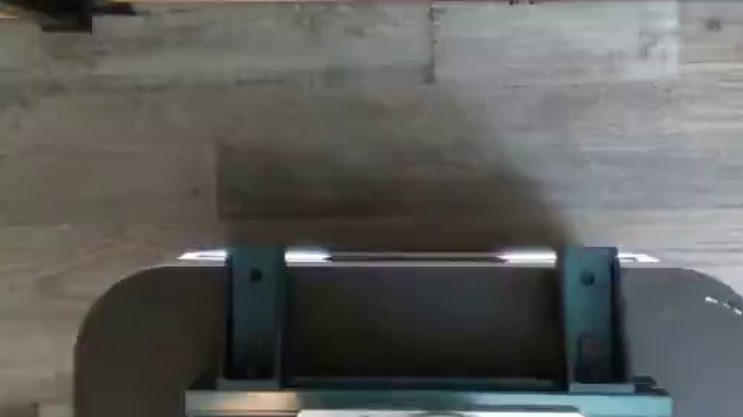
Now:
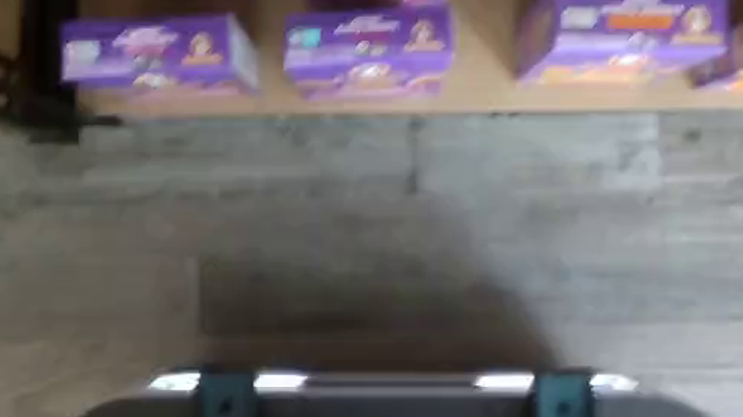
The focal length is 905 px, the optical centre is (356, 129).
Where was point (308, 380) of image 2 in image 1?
[329, 259]
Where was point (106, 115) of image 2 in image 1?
[119, 1]
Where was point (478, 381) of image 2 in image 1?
[502, 255]
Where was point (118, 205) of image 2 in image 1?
[133, 93]
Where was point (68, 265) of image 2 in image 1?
[85, 153]
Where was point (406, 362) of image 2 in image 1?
[421, 247]
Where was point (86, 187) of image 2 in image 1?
[100, 75]
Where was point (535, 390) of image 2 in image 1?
[560, 262]
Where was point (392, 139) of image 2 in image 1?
[409, 27]
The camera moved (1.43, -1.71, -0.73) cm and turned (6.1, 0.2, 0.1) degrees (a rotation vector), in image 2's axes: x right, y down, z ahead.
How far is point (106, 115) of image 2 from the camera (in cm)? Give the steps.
Same point in image 1: (119, 1)
Lens distortion: small
Without the rotation = (119, 1) rotated by (-6.1, -0.2, -0.1) degrees = (118, 99)
Parallax in y = 99 − 115 = -16 px
Pixels from centre = 99 − 129 = -30 px
Depth = (focal length × move down − pixels from centre × move ahead) / parallax = (905 × (-1.71) − (-30) × (-0.73)) / (-16) = (-1547.55 − 21.9) / (-16) = -1569.45 / (-16) = 98.1 cm
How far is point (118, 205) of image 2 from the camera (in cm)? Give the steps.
Same point in image 1: (133, 93)
Lens distortion: small
Without the rotation = (133, 93) rotated by (-6.1, -0.2, -0.1) degrees = (129, 190)
Parallax in y = 190 − 205 = -15 px
Pixels from centre = 190 − 129 = 61 px
Depth = (focal length × move down − pixels from centre × move ahead) / parallax = (905 × (-1.71) − 61 × (-0.73)) / (-15) = (-1547.55 − (-44.53)) / (-15) = -1503.02 / (-15) = 100.2 cm
